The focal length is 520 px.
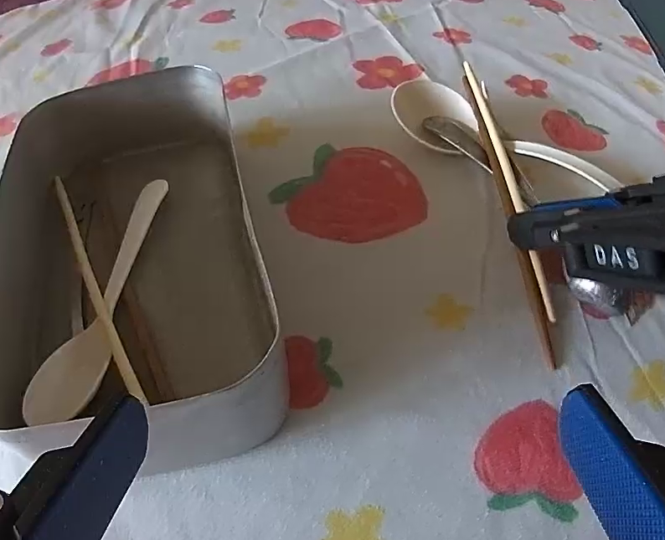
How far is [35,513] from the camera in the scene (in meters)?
0.066

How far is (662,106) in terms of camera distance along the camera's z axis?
14.01 inches

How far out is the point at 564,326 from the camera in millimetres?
224

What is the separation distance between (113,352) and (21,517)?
141 mm

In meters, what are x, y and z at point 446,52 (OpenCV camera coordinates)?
(0.094, -0.180, 0.393)

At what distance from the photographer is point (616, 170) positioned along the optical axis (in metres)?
0.298

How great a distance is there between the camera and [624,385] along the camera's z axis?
0.662 ft

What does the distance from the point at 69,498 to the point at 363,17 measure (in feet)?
1.520

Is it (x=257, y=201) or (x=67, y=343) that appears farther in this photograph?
(x=257, y=201)

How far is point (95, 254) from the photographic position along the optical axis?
25.3 cm

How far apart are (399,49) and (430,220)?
7.88 inches

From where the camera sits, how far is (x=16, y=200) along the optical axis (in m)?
0.227

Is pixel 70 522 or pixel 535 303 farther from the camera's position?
pixel 535 303

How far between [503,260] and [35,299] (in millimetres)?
237

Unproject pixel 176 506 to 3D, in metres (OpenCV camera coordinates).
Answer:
(-0.059, 0.090, 0.174)

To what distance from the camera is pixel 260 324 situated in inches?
8.97

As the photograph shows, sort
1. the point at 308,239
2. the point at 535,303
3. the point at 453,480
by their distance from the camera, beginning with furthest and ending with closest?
the point at 308,239, the point at 535,303, the point at 453,480

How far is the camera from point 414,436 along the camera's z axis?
19.3 cm

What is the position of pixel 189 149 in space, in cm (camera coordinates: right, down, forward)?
(-8.9, -7.4, 30.6)

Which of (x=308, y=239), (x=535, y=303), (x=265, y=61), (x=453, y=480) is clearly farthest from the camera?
(x=265, y=61)

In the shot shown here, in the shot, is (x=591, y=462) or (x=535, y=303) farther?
(x=535, y=303)

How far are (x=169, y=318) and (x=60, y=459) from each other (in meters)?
0.150
